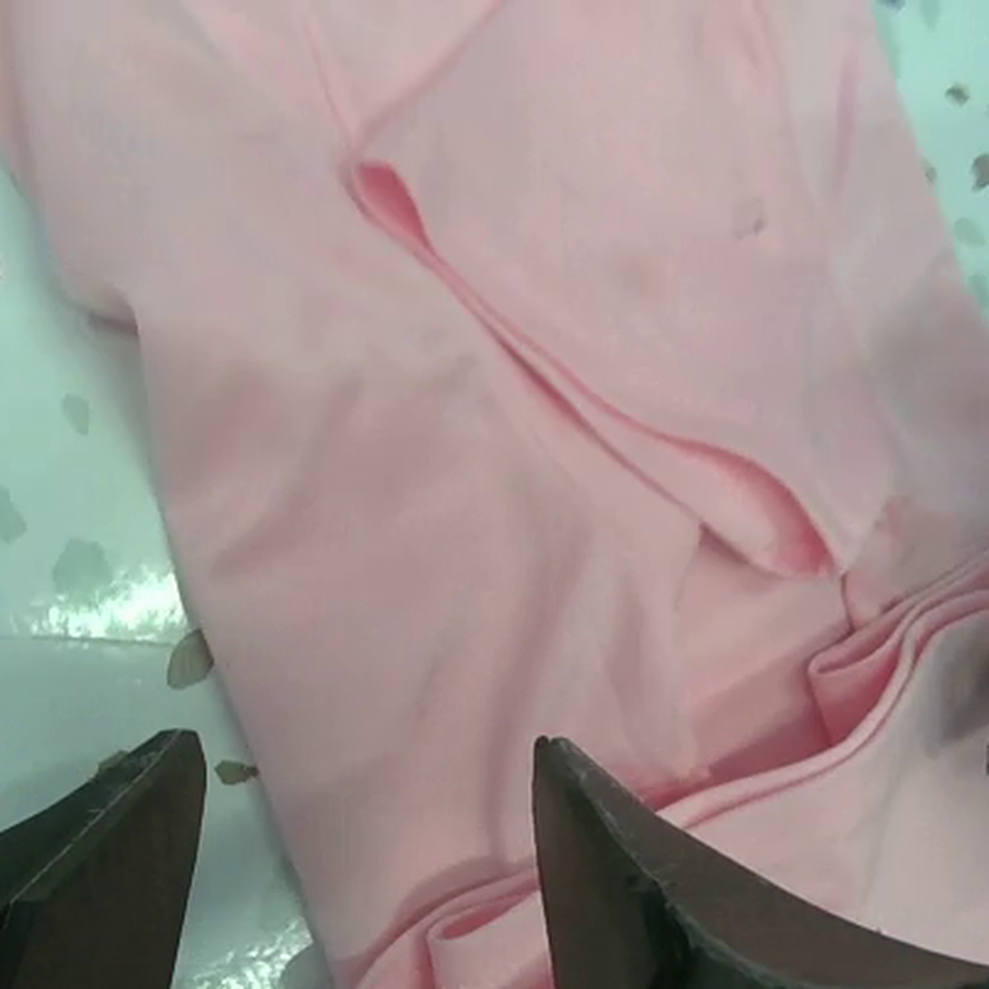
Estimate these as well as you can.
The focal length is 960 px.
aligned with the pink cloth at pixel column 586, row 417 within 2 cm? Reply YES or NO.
NO
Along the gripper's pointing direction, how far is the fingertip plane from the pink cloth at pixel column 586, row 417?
9.9 cm
